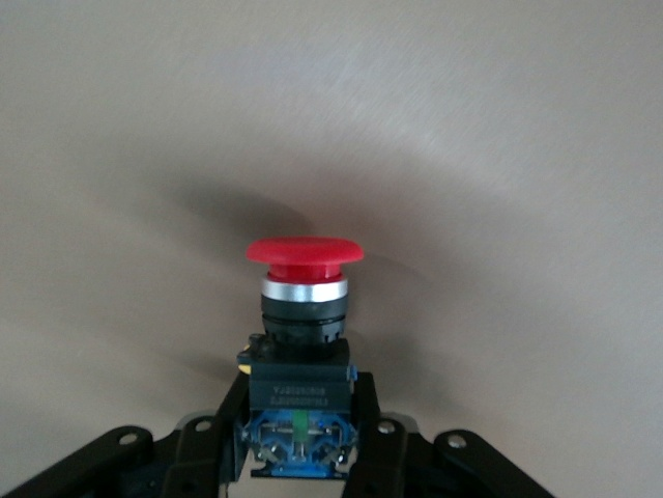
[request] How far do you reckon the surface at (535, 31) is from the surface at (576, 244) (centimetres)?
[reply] ~7.9 centimetres
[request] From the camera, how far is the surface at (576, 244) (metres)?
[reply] ~0.155 metres
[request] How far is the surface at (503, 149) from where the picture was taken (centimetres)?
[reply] ~14.8 centimetres
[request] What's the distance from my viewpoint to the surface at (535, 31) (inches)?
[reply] ~5.5 inches
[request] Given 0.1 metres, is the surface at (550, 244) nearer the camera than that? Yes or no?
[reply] no
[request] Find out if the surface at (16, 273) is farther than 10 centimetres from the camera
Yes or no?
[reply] yes
